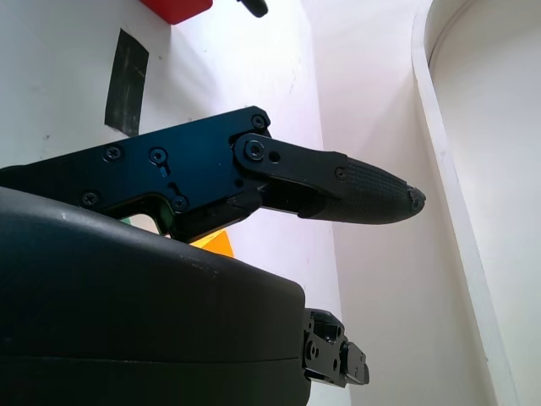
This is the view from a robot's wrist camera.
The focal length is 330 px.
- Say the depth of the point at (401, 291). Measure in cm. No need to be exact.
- about 68 cm
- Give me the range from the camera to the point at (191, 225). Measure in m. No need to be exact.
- about 0.09 m
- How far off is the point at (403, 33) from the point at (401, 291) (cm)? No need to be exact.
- about 66 cm
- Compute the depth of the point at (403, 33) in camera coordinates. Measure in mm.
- about 866 mm
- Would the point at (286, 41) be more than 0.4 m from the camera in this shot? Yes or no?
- yes
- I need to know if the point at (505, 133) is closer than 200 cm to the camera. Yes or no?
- yes
